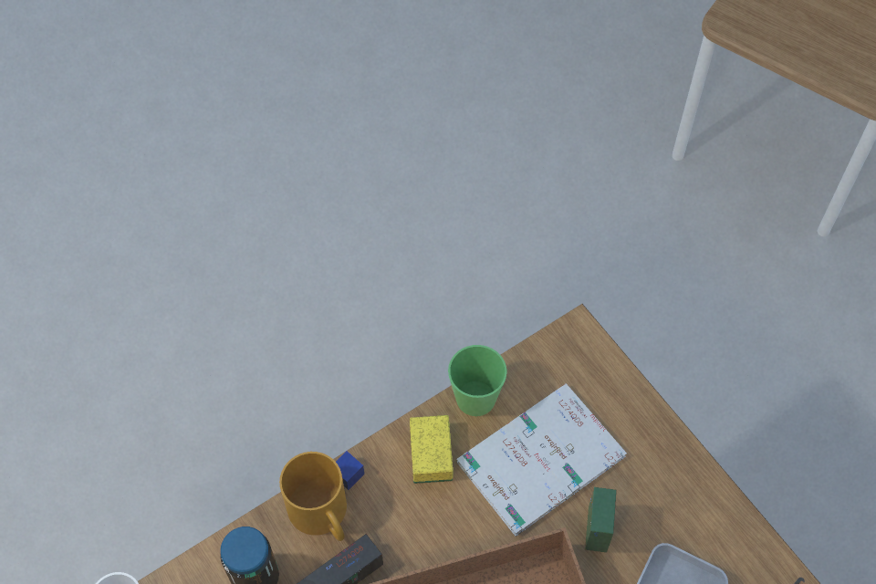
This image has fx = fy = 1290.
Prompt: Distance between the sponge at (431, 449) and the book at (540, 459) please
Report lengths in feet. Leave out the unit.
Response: 0.5

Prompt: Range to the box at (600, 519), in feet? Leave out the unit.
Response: 5.9

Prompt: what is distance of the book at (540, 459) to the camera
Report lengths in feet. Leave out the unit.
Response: 6.3

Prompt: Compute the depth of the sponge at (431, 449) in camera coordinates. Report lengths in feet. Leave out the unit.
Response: 6.2

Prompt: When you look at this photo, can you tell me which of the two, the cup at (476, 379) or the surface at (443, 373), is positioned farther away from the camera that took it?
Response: surface at (443, 373)

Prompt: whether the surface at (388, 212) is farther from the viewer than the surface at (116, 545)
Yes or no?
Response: yes

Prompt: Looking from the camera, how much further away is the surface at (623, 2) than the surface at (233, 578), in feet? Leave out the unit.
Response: 5.1

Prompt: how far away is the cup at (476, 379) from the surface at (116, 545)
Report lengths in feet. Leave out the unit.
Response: 3.3

